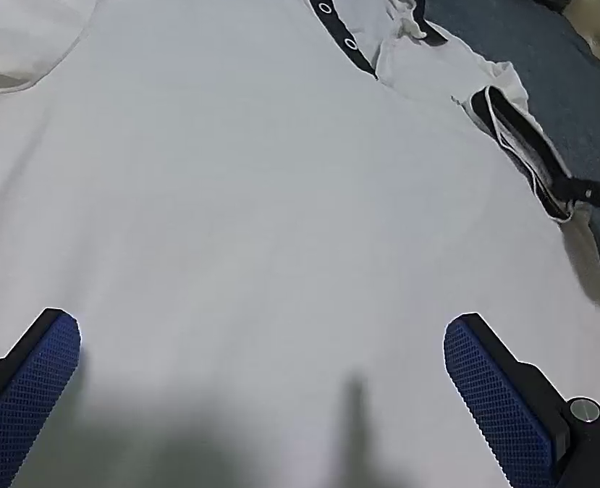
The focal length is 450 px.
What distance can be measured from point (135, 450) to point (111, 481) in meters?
0.01

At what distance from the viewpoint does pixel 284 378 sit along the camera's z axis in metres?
0.16

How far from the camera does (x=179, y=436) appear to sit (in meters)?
0.13

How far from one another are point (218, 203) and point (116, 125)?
5.6 cm

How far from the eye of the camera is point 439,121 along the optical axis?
319 millimetres

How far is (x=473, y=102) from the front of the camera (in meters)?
0.35

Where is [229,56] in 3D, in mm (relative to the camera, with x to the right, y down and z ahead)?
(-39, -106, 237)

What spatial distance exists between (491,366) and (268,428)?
0.288ft

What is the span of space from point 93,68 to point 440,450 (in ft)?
0.77

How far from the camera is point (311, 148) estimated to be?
9.16 inches

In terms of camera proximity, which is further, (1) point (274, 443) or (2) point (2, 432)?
(1) point (274, 443)

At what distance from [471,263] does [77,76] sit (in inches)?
9.24

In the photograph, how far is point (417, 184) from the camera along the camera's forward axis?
0.867 ft

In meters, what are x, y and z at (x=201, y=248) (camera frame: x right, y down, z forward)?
(-0.038, 0.002, 0.173)

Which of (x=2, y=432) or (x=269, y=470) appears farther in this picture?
(x=269, y=470)

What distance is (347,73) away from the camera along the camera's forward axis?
28.9 cm

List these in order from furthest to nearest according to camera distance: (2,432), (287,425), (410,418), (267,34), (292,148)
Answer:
(267,34)
(292,148)
(410,418)
(287,425)
(2,432)

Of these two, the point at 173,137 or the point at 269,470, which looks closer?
the point at 269,470

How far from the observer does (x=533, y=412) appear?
73 mm

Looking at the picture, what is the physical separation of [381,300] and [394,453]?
7.1cm

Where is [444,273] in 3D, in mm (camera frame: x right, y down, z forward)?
(80, 18, 238)

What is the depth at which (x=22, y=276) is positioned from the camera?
0.13 m

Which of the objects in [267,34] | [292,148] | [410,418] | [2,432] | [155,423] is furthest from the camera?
[267,34]
